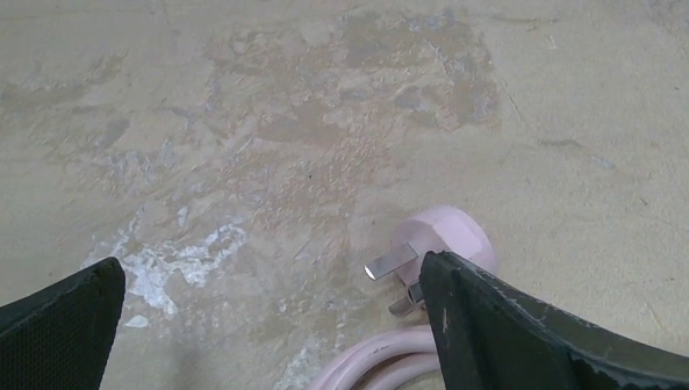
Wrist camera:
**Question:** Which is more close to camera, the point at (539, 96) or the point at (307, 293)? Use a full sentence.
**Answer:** Of the point at (539, 96) and the point at (307, 293), the lower depth value goes to the point at (307, 293).

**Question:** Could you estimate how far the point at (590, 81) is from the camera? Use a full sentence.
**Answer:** From where the picture was taken, the point at (590, 81) is about 249 millimetres away.

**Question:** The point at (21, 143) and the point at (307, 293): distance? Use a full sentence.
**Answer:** The Euclidean distance from the point at (21, 143) to the point at (307, 293) measures 153 millimetres.

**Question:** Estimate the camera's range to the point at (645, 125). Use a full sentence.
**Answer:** In this image, the depth of the point at (645, 125) is roughly 237 millimetres.

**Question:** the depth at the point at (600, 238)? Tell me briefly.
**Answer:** The point at (600, 238) sits 208 millimetres from the camera.

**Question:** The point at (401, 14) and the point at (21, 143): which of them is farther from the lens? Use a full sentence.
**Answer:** Of the point at (401, 14) and the point at (21, 143), the one with the larger depth is the point at (401, 14).

